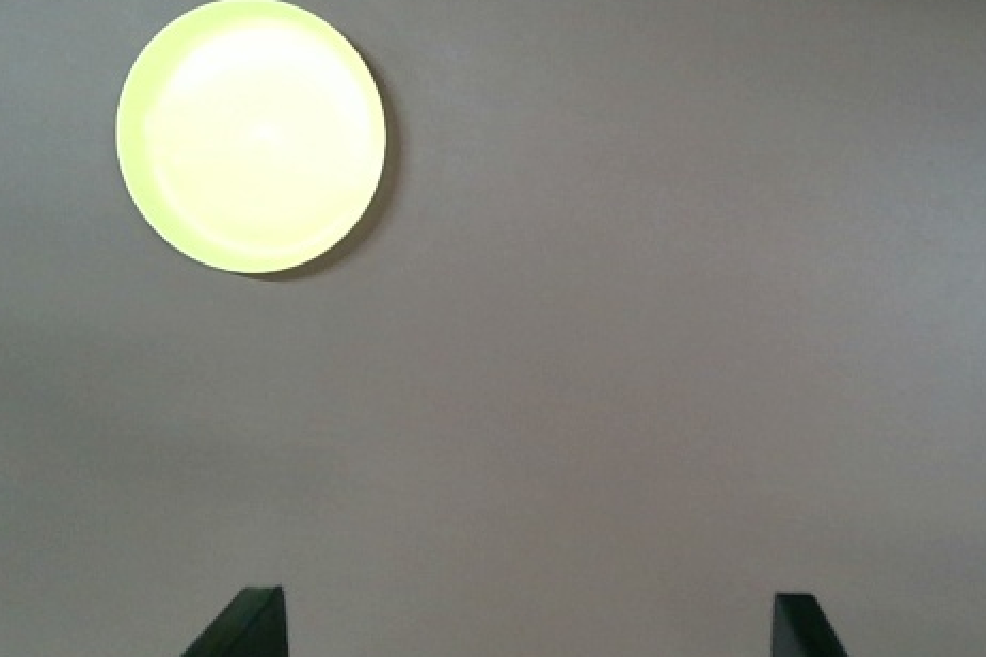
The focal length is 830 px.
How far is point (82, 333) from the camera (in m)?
0.58
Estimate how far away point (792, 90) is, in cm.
56.5
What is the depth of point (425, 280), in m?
0.58
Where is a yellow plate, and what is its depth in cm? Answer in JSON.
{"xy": [250, 122], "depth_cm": 57.0}
